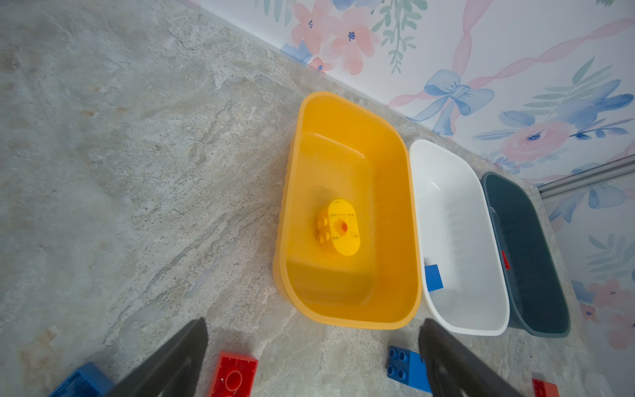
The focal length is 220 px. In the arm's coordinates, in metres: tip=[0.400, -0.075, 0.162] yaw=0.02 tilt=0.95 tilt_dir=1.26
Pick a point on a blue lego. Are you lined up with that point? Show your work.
Blue lego: at (87, 382)
Where the gripper would land if lowered vertically: (246, 319)
Error right in the image ≈ -0.105 m
Error up in the image ≈ -0.033 m
Image right, in the arm's axes = (cos(yaw), sin(yaw)) = (cos(0.02), sin(0.02)) = (1.000, 0.020)
Image up, in the arm's axes = (-sin(yaw), cos(yaw)) = (-0.020, 1.000)
Move = error right * image right + error up * image up = -0.105 * (1.000, 0.020) + (-0.033) * (-0.020, 1.000) = (-0.104, -0.035) m
Goal = tip + move = (0.400, -0.075) + (-0.104, -0.035) = (0.296, -0.110) m
Length of the move = sqrt((-0.104)^2 + (-0.035)^2) = 0.110 m
Lined up (within 0.02 m)? 0.110 >= 0.02, so no
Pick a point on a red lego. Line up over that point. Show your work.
Red lego: at (234, 374)
Where the gripper would land if lowered vertically: (246, 319)
Error right in the image ≈ -0.009 m
Error up in the image ≈ -0.038 m
Image right, in the arm's axes = (cos(yaw), sin(yaw)) = (cos(0.02), sin(0.02)) = (1.000, 0.020)
Image up, in the arm's axes = (-sin(yaw), cos(yaw)) = (-0.020, 1.000)
Move = error right * image right + error up * image up = -0.009 * (1.000, 0.020) + (-0.038) * (-0.020, 1.000) = (-0.008, -0.038) m
Goal = tip + move = (0.400, -0.075) + (-0.008, -0.038) = (0.392, -0.113) m
Length of the move = sqrt((-0.008)^2 + (-0.038)^2) = 0.039 m
Lined up before moving (within 0.02 m)? 0.039 >= 0.02, so no
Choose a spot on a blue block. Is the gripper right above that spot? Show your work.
Blue block: at (433, 277)
Where the gripper would land if lowered vertically: (246, 319)
Error right in the image ≈ 0.257 m
Error up in the image ≈ 0.046 m
Image right, in the arm's axes = (cos(yaw), sin(yaw)) = (cos(0.02), sin(0.02)) = (1.000, 0.020)
Image up, in the arm's axes = (-sin(yaw), cos(yaw)) = (-0.020, 1.000)
Move = error right * image right + error up * image up = 0.257 * (1.000, 0.020) + 0.046 * (-0.020, 1.000) = (0.256, 0.051) m
Goal = tip + move = (0.400, -0.075) + (0.256, 0.051) = (0.656, -0.024) m
Length of the move = sqrt(0.256^2 + 0.051^2) = 0.261 m
Lined up (within 0.02 m)? 0.261 >= 0.02, so no
